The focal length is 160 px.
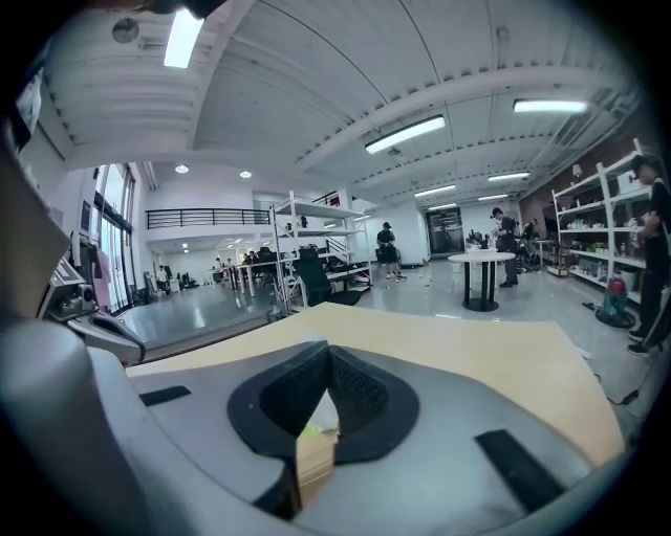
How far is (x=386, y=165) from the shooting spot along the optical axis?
3.04m

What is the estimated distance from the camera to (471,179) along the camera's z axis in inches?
132.62

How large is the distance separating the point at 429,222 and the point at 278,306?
5276 millimetres

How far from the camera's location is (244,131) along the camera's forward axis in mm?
1572

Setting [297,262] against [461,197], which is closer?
[297,262]

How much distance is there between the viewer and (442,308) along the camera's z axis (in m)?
2.00

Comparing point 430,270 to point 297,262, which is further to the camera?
point 430,270

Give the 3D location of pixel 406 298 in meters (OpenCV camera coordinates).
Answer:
(1.308, 0.577, 2.655)

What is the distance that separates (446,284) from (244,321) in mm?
3869

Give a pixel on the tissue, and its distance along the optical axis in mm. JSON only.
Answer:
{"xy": [322, 410], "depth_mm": 236}

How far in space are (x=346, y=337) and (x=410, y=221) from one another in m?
5.36

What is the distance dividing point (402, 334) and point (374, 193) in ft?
16.28

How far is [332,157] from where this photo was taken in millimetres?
2621

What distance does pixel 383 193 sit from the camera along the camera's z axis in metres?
4.63

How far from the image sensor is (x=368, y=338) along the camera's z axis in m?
0.46

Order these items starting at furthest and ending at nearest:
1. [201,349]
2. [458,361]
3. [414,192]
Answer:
[414,192] > [201,349] > [458,361]

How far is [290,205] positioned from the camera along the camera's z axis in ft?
6.78

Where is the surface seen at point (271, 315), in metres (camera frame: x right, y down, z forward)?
(-0.894, 0.710, 2.158)

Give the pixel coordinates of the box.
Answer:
(314,462)
